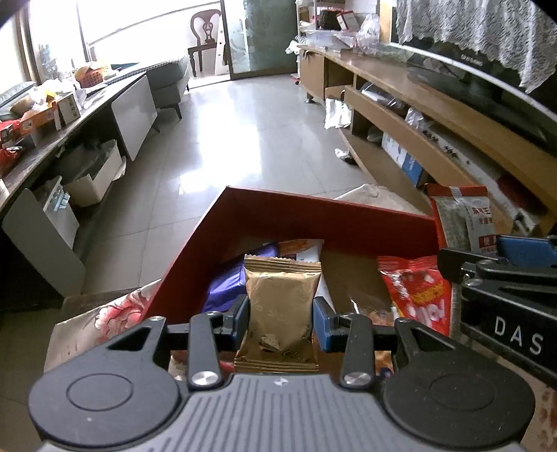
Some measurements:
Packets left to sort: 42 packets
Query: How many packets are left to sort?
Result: There are 42 packets left to sort.
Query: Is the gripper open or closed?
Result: The gripper is closed on a gold packet.
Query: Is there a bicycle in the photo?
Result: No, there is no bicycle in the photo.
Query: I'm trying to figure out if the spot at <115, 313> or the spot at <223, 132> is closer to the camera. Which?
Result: spot at <115, 313>
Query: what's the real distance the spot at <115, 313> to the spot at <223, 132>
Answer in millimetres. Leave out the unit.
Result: 1142
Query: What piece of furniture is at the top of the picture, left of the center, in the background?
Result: It is a wooden chair.
